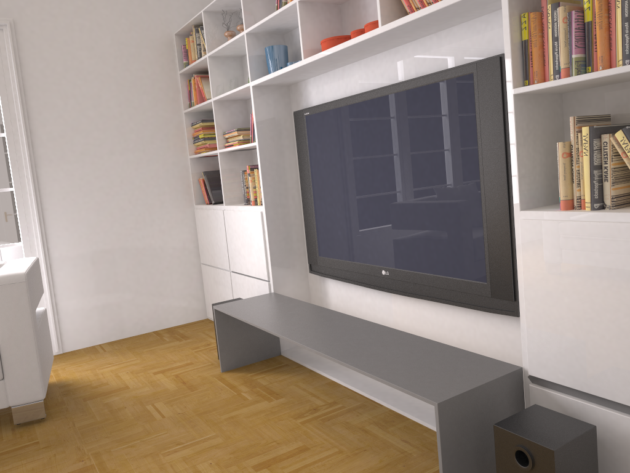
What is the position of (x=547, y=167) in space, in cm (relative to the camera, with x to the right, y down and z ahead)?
(86, -21, 201)

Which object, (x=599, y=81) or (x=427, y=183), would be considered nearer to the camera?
(x=599, y=81)

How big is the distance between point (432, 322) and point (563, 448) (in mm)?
1278

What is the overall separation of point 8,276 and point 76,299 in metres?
1.46

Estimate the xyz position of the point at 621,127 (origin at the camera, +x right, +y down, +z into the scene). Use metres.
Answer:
(1.01, -0.32, 1.80)

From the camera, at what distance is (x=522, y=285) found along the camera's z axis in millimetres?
1972

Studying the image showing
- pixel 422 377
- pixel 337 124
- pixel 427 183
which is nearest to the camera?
pixel 422 377

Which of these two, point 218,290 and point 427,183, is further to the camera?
point 218,290

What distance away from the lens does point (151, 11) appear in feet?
14.8

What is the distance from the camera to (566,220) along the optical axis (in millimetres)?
1778

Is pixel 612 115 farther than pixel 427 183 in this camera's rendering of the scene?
No

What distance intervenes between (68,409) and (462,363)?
90.5 inches

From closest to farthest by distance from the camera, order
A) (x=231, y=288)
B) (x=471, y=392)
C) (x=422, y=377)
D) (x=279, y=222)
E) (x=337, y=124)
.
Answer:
(x=471, y=392), (x=422, y=377), (x=337, y=124), (x=279, y=222), (x=231, y=288)

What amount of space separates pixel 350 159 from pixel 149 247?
2.25 metres

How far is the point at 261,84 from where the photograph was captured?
11.5ft

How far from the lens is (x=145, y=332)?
4590 mm

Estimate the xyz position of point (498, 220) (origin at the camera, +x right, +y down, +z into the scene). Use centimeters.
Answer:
(76, -2, 227)

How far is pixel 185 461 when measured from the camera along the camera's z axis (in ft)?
7.97

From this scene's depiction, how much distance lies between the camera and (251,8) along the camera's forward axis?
354cm

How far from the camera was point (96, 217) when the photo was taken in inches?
171

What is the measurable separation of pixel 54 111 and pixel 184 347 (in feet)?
6.73

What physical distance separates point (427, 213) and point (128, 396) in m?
2.07

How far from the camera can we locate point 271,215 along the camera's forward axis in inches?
144
